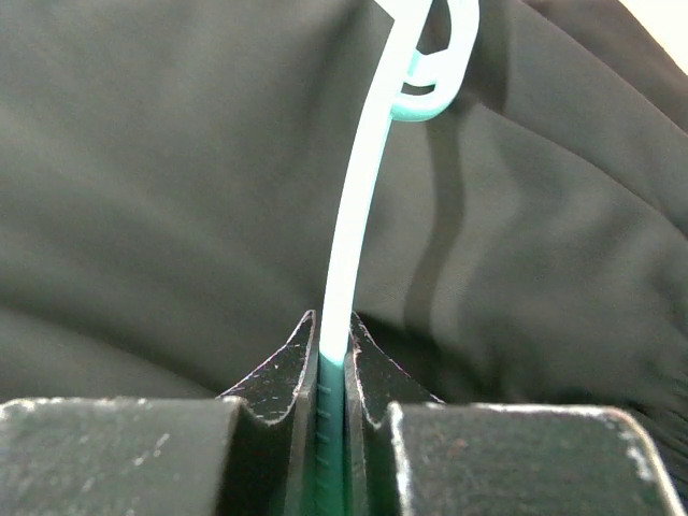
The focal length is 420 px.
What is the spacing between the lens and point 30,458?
0.106ft

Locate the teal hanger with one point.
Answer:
[360, 194]

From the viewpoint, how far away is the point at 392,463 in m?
0.033

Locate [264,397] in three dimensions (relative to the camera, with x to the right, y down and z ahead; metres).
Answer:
(-0.014, 0.025, 0.076)

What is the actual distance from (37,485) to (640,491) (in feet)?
0.148

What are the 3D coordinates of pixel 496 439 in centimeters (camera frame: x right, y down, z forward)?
(1.2, 1.4, 3.3)

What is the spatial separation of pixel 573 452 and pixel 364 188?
78 mm

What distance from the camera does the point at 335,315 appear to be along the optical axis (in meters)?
0.106

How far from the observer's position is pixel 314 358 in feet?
0.334

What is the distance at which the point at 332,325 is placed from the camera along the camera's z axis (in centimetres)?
10.7

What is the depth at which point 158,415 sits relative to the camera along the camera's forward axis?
0.113 feet

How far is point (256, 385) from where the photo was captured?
8.3 centimetres

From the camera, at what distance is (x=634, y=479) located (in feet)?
0.105
